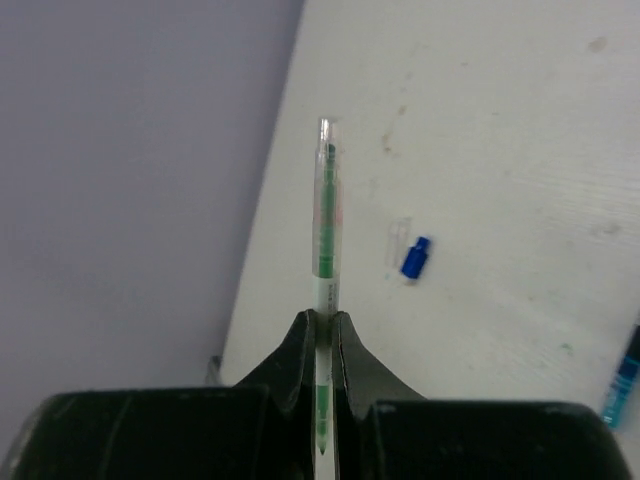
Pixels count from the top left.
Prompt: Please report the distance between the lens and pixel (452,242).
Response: About 289 millimetres

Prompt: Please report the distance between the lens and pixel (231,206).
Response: About 671 millimetres

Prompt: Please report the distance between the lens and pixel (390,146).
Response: About 366 millimetres

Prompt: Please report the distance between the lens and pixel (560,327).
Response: About 216 millimetres

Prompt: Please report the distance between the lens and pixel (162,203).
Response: About 620 millimetres

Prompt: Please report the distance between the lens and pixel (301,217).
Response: About 509 millimetres

